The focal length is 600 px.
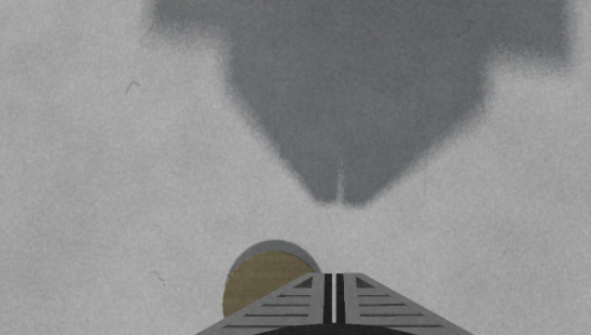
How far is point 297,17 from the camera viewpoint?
0.15 m

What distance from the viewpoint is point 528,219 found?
5.50 inches

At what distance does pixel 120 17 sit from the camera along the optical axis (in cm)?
16.0

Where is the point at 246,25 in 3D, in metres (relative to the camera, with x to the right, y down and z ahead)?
(-0.013, -0.037, 0.155)

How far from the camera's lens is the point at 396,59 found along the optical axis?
0.488ft

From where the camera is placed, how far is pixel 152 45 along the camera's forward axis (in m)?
0.16

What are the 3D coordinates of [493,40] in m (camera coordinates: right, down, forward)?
(0.050, -0.032, 0.146)

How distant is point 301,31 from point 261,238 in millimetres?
53

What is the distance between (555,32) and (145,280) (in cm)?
11.9

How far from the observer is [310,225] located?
14.7 cm

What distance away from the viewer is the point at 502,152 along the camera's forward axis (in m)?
0.14

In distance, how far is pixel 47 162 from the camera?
0.16 m

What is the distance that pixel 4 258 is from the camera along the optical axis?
15.6 centimetres

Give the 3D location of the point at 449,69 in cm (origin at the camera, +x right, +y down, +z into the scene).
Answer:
(3.9, -2.5, 14.7)
